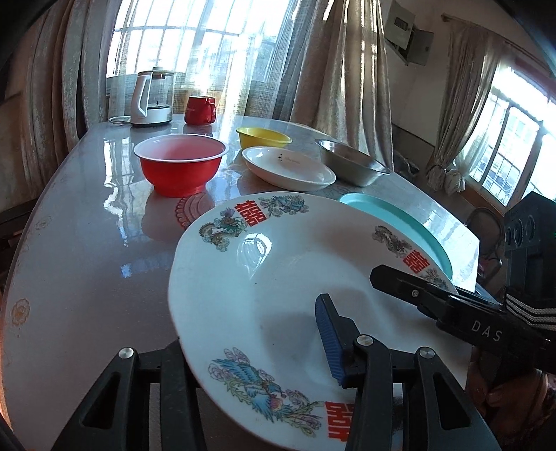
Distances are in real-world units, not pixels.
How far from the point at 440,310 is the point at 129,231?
258 mm

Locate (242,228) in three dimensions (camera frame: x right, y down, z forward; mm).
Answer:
(-24, 2, 148)

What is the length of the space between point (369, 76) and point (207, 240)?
147.2 cm

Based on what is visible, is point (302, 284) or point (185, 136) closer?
point (302, 284)

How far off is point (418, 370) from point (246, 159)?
0.304m

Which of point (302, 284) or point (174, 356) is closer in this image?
point (174, 356)

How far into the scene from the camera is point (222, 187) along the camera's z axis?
0.286 meters

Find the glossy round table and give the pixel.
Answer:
(84, 260)

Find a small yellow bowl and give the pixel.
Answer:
(263, 136)

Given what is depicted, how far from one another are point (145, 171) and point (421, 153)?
2.586 meters

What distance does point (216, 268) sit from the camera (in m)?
0.113

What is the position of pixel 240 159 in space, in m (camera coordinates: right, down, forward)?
(-0.069, -0.123, 0.385)

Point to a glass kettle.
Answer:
[151,97]

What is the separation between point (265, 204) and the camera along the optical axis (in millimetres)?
169

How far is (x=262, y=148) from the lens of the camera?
376 mm

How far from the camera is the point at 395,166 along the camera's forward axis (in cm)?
206.5

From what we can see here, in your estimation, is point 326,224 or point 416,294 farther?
point 326,224

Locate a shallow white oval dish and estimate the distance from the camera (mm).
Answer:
[288, 169], 384 mm

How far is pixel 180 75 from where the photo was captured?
2.840ft

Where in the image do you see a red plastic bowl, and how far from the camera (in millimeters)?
(181, 165), 193 millimeters

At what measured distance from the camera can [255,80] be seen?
3.357 ft

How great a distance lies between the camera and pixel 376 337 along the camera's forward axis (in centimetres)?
12.7
